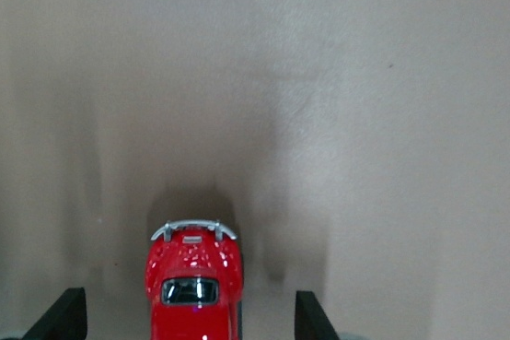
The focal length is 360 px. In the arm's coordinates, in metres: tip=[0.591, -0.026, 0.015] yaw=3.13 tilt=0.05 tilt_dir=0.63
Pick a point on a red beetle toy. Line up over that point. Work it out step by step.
Red beetle toy: at (194, 317)
Where the gripper would land: (194, 299)
Error right in the picture ≈ 0.002 m
Error up in the picture ≈ 0.004 m
Picture right, in the arm's axes = (cos(yaw), sin(yaw)) = (cos(3.13), sin(3.13)) = (-1.000, 0.012)
Picture up, in the arm's axes = (-sin(yaw), cos(yaw)) = (-0.012, -1.000)
Move = error right × picture right + error up × picture up = 0.002 × (-1.000, 0.012) + 0.004 × (-0.012, -1.000) = (-0.002, -0.004) m
Target = tip + move = (0.591, -0.026) + (-0.002, -0.004) = (0.589, -0.030) m
Length of the move = √((-0.002)² + (-0.004)²) = 0.004 m
Lined up already (within 0.02 m)? 0.004 < 0.02, so yes
